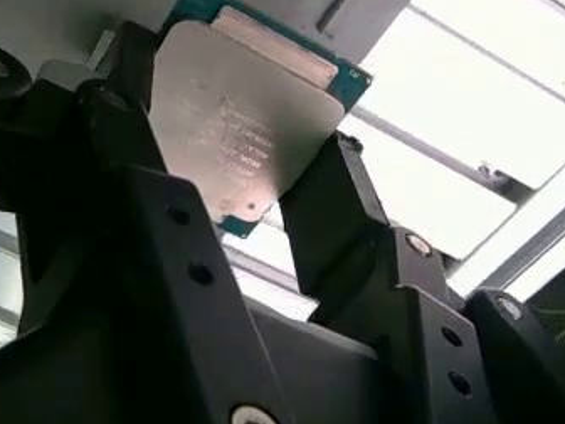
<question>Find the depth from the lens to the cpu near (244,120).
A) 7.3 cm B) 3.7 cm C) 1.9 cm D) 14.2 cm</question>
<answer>D) 14.2 cm</answer>
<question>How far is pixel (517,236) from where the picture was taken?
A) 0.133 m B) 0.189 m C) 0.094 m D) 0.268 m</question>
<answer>D) 0.268 m</answer>
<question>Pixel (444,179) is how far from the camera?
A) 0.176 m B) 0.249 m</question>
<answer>B) 0.249 m</answer>
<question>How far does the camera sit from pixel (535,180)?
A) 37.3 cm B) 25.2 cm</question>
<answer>B) 25.2 cm</answer>
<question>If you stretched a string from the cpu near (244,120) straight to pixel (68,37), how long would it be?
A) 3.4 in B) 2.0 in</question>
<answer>A) 3.4 in</answer>
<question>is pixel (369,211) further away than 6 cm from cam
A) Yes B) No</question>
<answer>A) Yes</answer>
